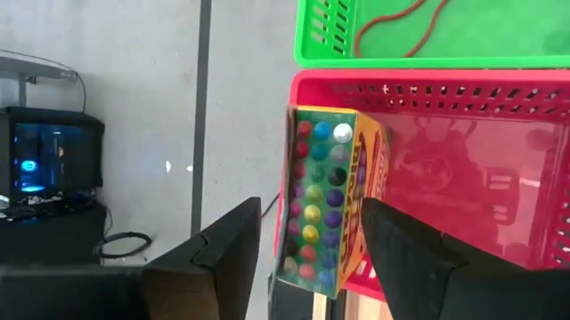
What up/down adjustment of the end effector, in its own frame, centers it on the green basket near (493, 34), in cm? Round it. It's 7 centimeters up in the gripper's frame.
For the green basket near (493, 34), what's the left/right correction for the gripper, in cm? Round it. That's 11 centimeters to the right.
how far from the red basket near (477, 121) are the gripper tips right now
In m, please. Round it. Roughly 0.13 meters.
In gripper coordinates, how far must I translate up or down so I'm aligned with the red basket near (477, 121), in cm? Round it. It's 2 centimeters up.
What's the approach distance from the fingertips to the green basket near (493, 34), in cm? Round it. The green basket near (493, 34) is 8 centimeters ahead.
